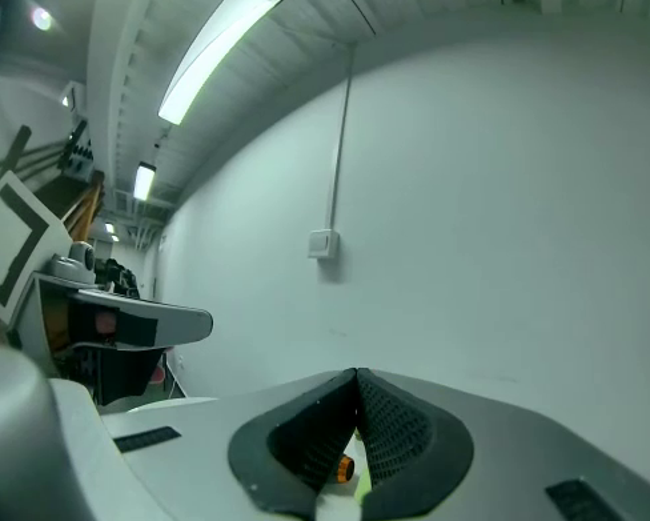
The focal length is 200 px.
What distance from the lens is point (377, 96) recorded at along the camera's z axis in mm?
641

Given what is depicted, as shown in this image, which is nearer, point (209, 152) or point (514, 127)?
point (514, 127)

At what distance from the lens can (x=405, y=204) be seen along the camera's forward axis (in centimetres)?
49.6

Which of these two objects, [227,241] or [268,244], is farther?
[227,241]

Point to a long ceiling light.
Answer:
[221, 44]

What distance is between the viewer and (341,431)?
8.5 centimetres

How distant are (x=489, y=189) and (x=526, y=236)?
13.9 cm

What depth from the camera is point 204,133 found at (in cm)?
174.0

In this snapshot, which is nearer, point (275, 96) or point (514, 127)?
point (514, 127)

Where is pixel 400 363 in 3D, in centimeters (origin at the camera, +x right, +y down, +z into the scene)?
(17.7, 25.0, 42.7)

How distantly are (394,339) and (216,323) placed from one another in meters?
1.063

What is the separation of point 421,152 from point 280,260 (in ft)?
2.014

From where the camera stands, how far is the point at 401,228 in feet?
1.614

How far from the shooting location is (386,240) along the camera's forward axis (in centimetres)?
51.3

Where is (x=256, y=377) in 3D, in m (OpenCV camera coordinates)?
(-0.310, 0.497, 0.784)

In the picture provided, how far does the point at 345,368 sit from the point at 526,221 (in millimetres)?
589

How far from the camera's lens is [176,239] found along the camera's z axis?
7.670 ft

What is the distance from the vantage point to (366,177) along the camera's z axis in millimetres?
595
